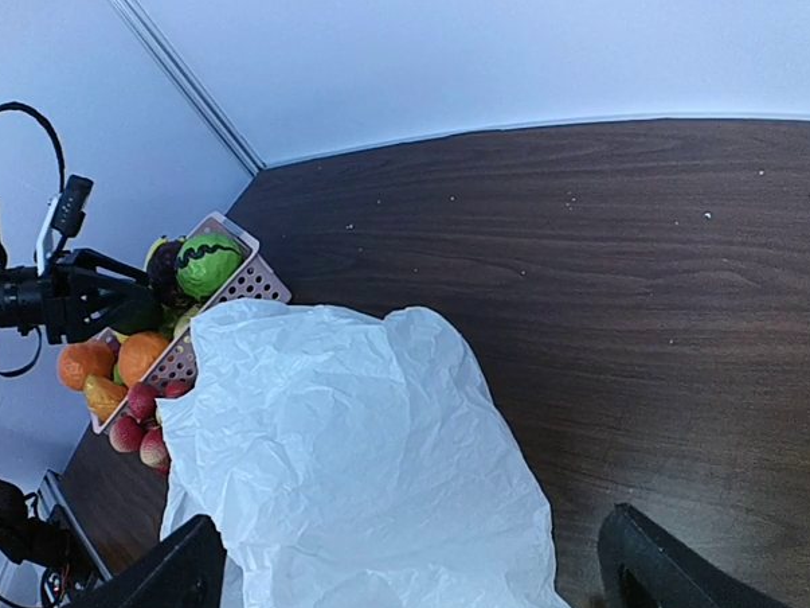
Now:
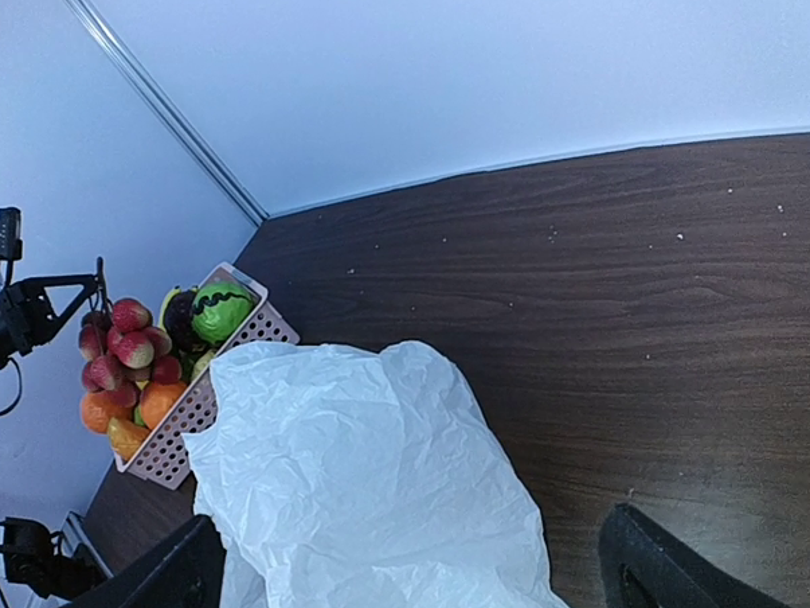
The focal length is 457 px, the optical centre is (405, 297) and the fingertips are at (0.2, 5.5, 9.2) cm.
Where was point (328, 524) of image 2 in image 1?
[318, 522]
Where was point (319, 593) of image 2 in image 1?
[304, 603]
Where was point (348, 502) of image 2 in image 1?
[342, 496]
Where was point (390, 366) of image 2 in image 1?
[395, 336]
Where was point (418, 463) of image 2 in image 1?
[424, 451]
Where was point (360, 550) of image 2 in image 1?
[353, 550]
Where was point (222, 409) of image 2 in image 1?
[201, 374]
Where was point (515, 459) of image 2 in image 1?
[524, 446]
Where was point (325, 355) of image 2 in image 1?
[321, 319]
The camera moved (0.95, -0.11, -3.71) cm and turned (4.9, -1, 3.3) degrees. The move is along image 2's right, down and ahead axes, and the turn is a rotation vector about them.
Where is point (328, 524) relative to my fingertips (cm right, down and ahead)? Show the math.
Match in image 1: (318, 522)
Lens distortion: large, but it has little effect on this depth
Without the rotation = (318, 522) rotated by (-4.9, 1, -3.3) degrees = (337, 577)
Disparity in y = 577 - 524 = 53 px
Pixels from centre = 577 - 297 = 280 px
Depth = (focal length * move down - pixels from centre * move ahead) / disparity = (457 * (-0.11) - 280 * (-3.71)) / 53 = (-50.27 - (-1038.8)) / 53 = 988.53 / 53 = 18.7 cm
Right of the camera ~ -3.5 cm
Down from the camera ~ 10.3 cm
From the fingertips = (right, down, depth) - fingertips = (-3.5, 10.3, 18.7) - (0.2, 5.5, 9.2) = (-3.7, 4.8, 9.5) cm
Between the fingers? no
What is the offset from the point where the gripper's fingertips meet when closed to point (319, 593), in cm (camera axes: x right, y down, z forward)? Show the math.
Match in image 1: (304, 603)
Lens distortion: large, but it has little effect on this depth
Without the rotation = (304, 603) rotated by (-4.9, 1, -3.3) degrees = (326, 668)
Disparity in y = 668 - 593 = 75 px
Pixels from centre = 668 - 297 = 371 px
Depth = (focal length * move down - pixels from centre * move ahead) / disparity = (457 * (-0.11) - 371 * (-3.71)) / 75 = (-50.27 - (-1376.41)) / 75 = 1326.14 / 75 = 17.7 cm
Right of the camera ~ -4.0 cm
Down from the camera ~ 13.6 cm
From the fingertips = (right, down, depth) - fingertips = (-4.0, 13.6, 17.7) - (0.2, 5.5, 9.2) = (-4.2, 8.1, 8.5) cm
Between the fingers? no
